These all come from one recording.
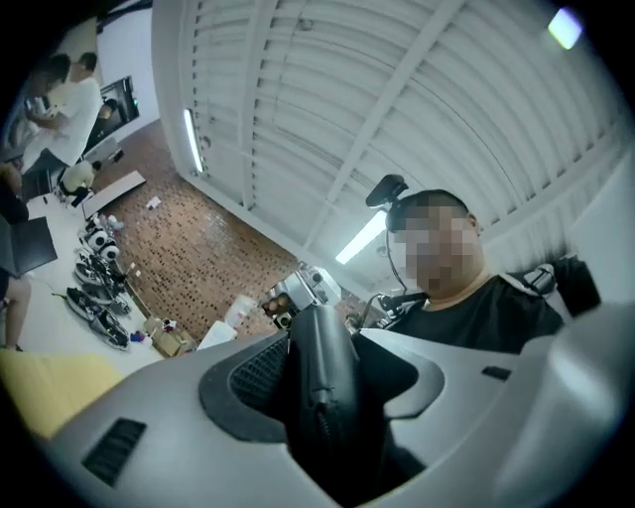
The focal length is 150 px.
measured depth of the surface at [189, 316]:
176cm
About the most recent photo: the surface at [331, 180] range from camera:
180cm
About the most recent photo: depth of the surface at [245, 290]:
223cm
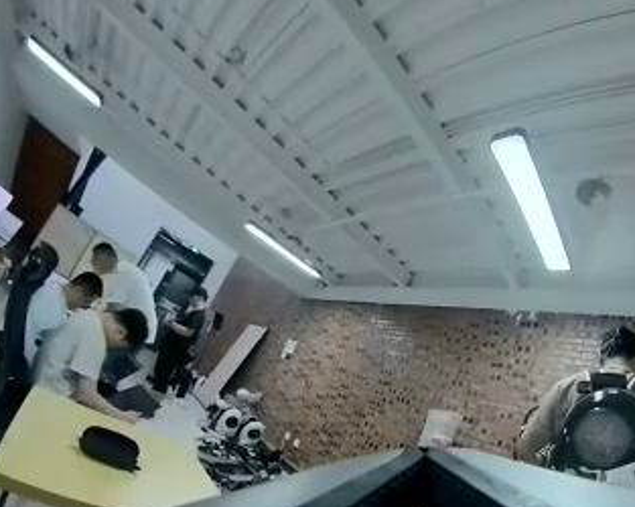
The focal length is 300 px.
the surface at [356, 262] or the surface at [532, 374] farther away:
the surface at [356, 262]
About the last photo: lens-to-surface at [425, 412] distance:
247cm
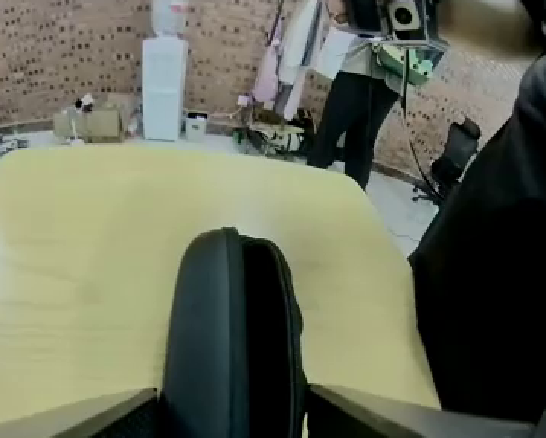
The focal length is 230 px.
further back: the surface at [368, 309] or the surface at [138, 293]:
the surface at [368, 309]
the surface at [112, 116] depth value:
154cm
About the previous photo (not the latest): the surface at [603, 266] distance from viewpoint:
187cm
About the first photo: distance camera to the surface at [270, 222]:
293cm
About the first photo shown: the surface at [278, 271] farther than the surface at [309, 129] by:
116cm
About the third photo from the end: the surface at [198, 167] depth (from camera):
204cm
